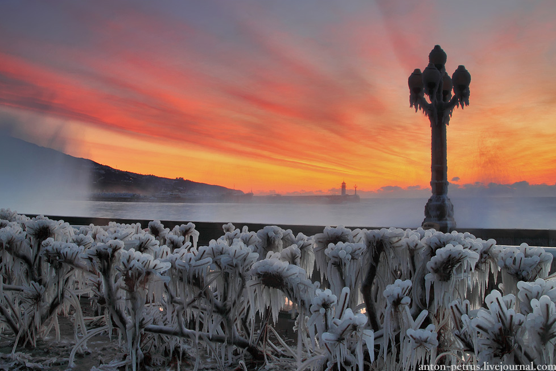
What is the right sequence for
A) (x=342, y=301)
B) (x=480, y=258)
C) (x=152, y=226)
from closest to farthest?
(x=342, y=301) < (x=480, y=258) < (x=152, y=226)

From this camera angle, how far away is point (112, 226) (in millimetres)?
3883

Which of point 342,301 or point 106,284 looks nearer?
point 342,301

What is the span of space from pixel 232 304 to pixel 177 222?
4.41 metres

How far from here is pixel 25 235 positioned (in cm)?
292

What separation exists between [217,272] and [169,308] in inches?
17.7

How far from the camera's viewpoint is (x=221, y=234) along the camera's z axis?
5878 millimetres

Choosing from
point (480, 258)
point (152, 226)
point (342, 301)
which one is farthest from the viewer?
point (152, 226)

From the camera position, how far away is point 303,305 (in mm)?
2061

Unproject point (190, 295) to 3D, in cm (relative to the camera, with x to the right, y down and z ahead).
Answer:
(-55, 69, 232)

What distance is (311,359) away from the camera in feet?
6.54

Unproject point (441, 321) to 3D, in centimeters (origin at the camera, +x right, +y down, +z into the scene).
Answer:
(99, 82, 222)

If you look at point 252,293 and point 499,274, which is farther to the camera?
point 499,274

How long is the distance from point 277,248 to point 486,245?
1.45 metres

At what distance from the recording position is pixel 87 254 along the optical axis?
2305mm

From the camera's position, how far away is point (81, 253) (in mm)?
2509

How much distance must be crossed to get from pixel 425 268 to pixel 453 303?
286mm

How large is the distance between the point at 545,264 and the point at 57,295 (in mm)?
3218

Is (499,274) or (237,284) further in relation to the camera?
(499,274)

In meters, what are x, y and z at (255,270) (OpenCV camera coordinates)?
(-0.13, 0.49, 2.11)

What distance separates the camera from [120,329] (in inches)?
92.2

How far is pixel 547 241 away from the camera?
565cm

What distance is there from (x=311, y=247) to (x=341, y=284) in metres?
0.52
